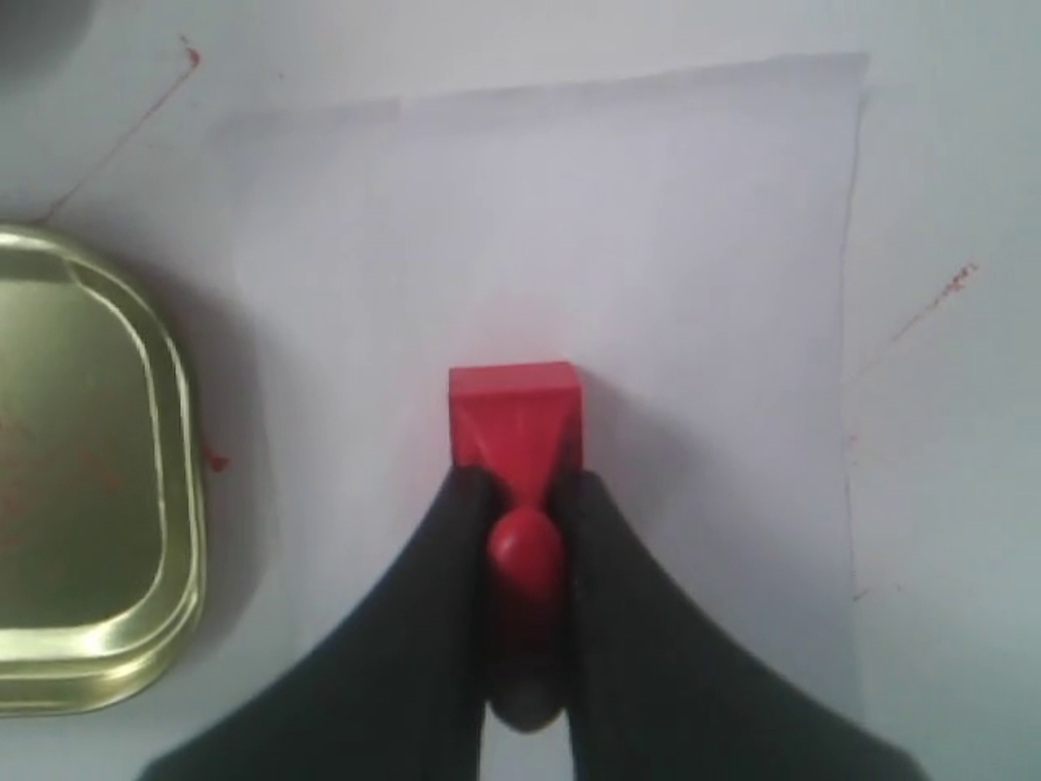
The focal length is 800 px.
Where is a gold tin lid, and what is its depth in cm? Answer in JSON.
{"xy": [103, 544], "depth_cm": 12.6}
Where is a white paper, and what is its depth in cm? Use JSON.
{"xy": [641, 231], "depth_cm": 12.1}
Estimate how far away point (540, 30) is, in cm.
11.3
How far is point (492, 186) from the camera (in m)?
0.12
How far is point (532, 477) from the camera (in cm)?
11.7
